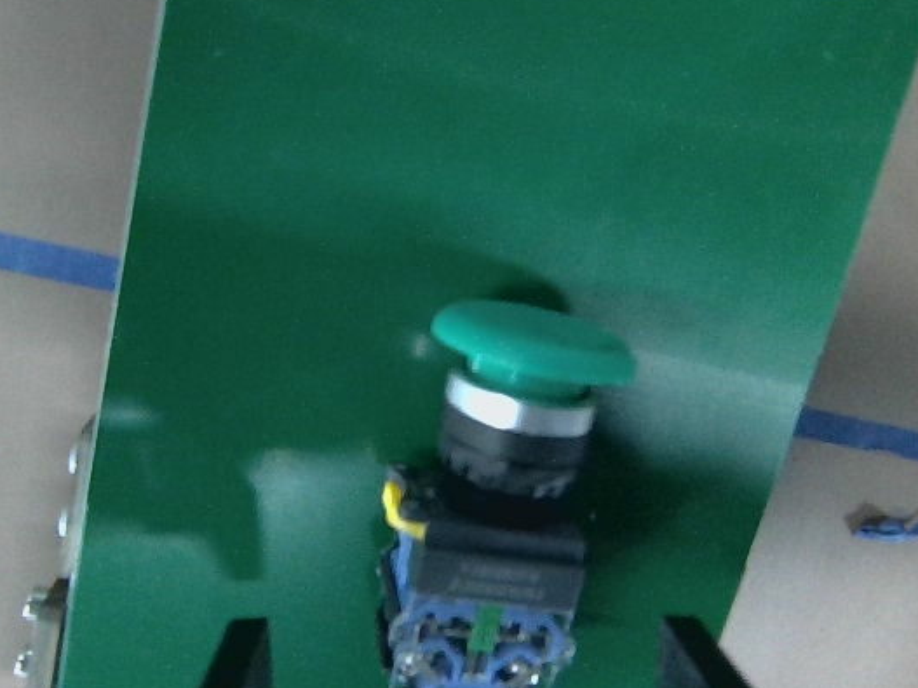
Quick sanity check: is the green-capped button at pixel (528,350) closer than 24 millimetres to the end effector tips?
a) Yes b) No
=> b
